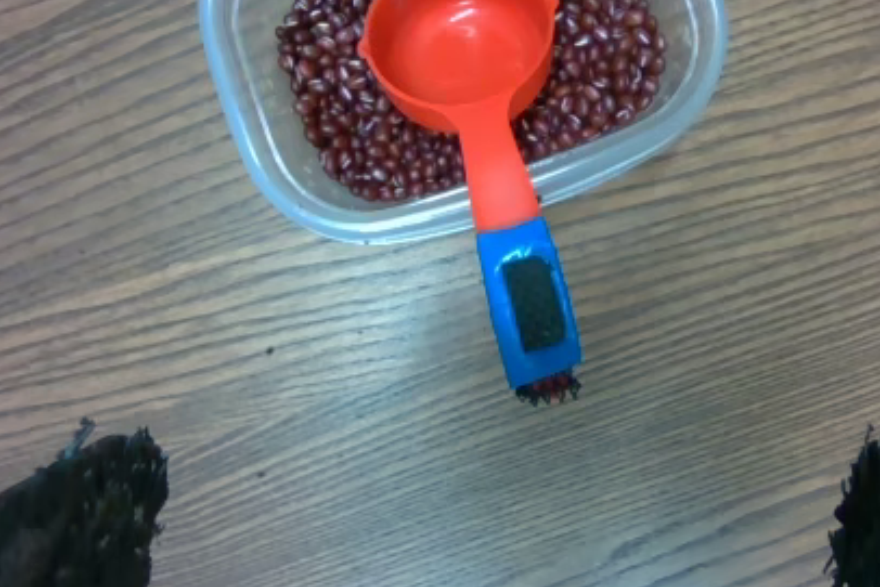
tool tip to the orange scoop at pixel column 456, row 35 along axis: 7.5 in
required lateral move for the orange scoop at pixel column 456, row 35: left
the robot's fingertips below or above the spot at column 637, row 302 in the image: below
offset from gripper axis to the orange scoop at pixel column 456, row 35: 0.8 in left; 1.0 in up
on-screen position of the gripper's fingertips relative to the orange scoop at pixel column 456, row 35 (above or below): below
